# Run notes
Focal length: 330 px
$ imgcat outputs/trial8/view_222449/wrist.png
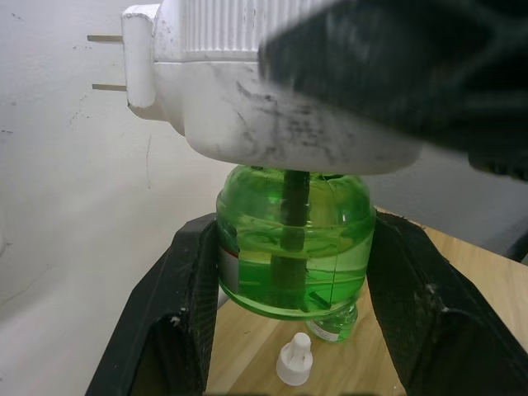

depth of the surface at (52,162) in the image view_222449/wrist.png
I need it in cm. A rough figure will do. The surface at (52,162) in the image view_222449/wrist.png is at a depth of 13 centimetres.
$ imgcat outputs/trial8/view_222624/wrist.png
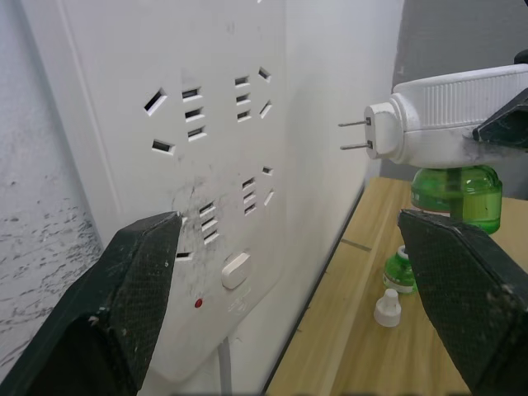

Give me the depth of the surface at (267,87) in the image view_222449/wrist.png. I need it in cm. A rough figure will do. The surface at (267,87) in the image view_222449/wrist.png has a depth from the camera of 5 centimetres.
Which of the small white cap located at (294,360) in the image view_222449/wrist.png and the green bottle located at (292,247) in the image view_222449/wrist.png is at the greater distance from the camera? Between the small white cap located at (294,360) in the image view_222449/wrist.png and the green bottle located at (292,247) in the image view_222449/wrist.png, the object deeper in the scene is the small white cap.
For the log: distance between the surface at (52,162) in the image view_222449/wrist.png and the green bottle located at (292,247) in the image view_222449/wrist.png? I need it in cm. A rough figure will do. The real-world distance between the surface at (52,162) in the image view_222449/wrist.png and the green bottle located at (292,247) in the image view_222449/wrist.png is approximately 12 centimetres.
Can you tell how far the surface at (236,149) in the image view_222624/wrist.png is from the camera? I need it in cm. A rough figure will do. The surface at (236,149) in the image view_222624/wrist.png has a depth from the camera of 14 centimetres.
